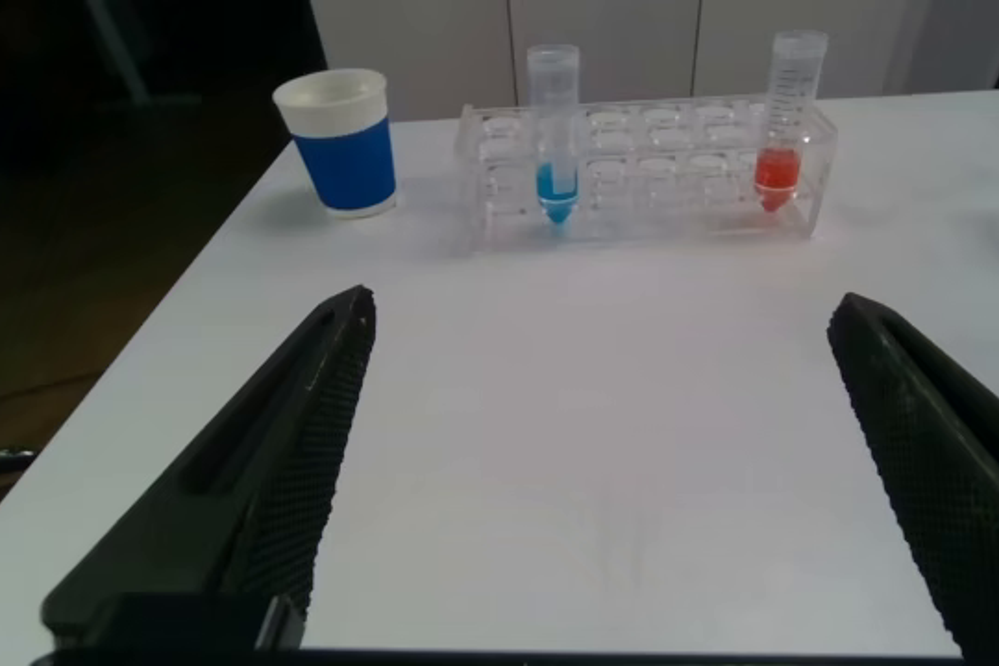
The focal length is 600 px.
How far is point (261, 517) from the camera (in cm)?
7.3
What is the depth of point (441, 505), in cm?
26.3
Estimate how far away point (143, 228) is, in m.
2.03
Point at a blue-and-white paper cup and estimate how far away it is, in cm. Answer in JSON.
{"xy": [324, 123], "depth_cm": 40.3}
